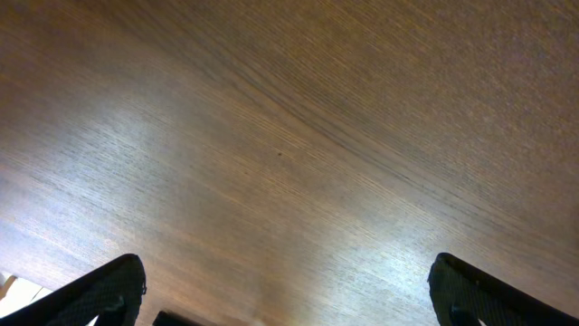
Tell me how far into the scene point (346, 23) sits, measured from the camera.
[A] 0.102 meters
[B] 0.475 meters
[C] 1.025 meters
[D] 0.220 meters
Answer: D
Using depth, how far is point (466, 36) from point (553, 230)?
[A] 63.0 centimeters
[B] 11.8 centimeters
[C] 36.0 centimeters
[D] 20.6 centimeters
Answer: D
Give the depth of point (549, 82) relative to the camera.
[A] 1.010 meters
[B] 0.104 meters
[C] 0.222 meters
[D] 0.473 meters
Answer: C
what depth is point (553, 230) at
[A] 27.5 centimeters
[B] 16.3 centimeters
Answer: A
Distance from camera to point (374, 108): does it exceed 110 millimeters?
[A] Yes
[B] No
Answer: A
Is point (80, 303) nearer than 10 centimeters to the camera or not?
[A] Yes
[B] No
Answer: A
